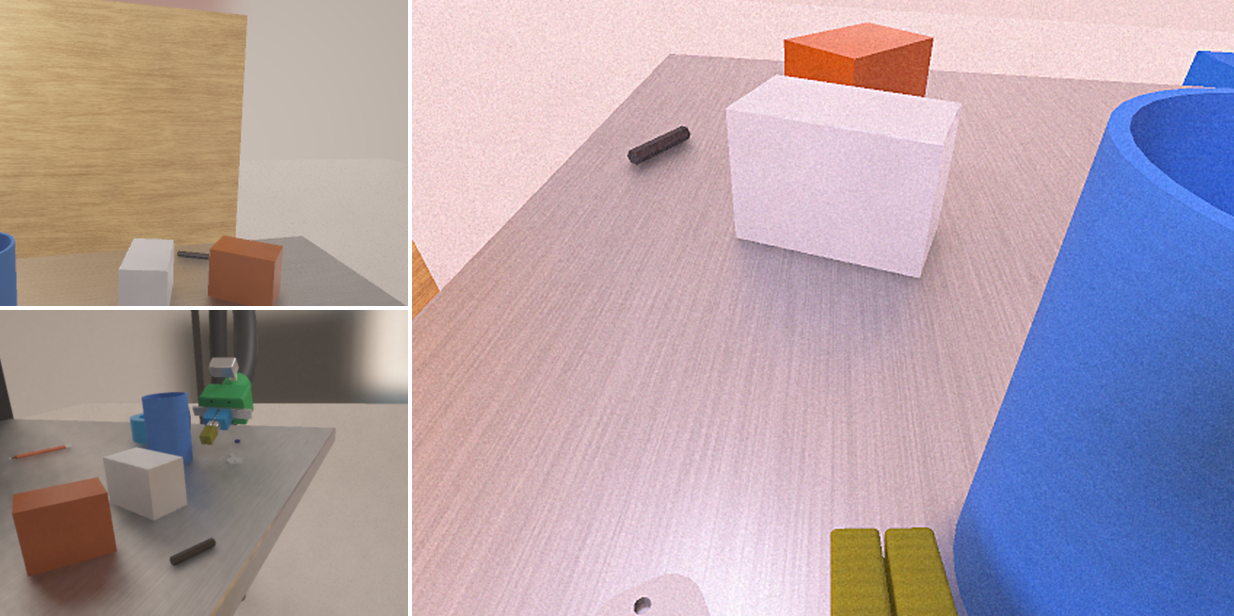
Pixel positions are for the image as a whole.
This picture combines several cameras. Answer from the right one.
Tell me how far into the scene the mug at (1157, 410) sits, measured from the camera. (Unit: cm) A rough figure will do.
7

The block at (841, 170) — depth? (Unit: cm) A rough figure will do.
22

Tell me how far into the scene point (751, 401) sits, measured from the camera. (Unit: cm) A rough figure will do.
18

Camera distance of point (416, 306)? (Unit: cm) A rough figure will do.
68

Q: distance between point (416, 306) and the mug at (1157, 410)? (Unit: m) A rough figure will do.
0.82

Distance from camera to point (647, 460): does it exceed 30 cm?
no

